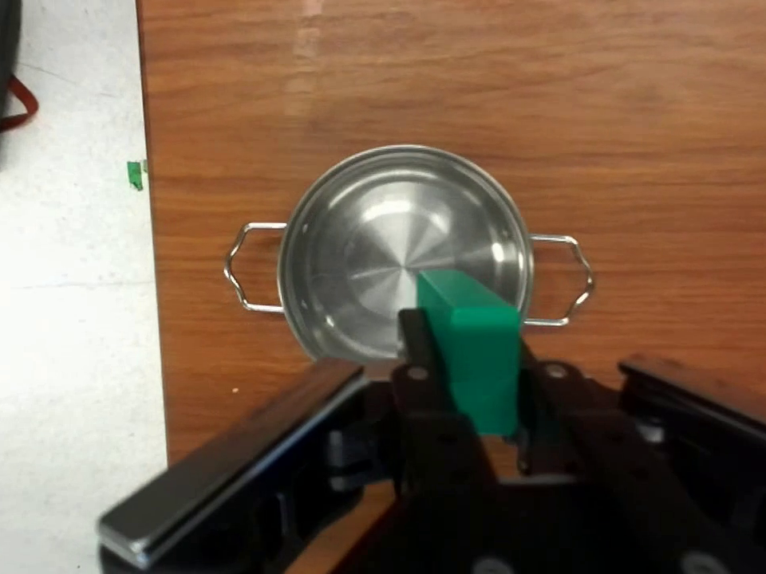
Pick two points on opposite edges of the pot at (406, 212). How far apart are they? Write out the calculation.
True size ≈ 12.5 cm
Edge pixels: (230, 281), (525, 226)
Size in pixels = √((525 − 230)² + (281 − 226)²) = 300 px
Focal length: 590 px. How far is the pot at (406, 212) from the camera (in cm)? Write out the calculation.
Distance = focal length × true size ÷ size in pixels = 590 × 12.5 ÷ 300 = 24.6 cm
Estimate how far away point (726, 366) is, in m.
0.246
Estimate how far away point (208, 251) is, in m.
0.255
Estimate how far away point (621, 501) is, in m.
0.083
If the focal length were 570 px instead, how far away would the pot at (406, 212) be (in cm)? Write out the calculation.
Distance = focal length × true size ÷ size in pixels = 570 × 12.5 ÷ 300 = 23.8 cm
